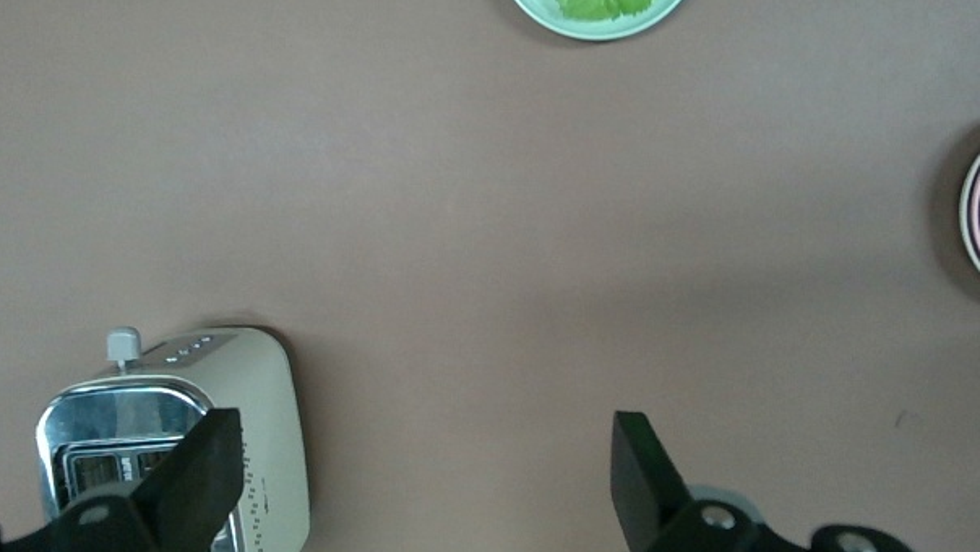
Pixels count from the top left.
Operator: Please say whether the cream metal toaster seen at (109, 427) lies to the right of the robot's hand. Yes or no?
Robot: No
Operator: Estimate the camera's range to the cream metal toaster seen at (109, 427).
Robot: 48.5 centimetres
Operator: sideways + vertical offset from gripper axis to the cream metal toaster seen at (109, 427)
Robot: Left: 26.7 centimetres, down: 13.3 centimetres
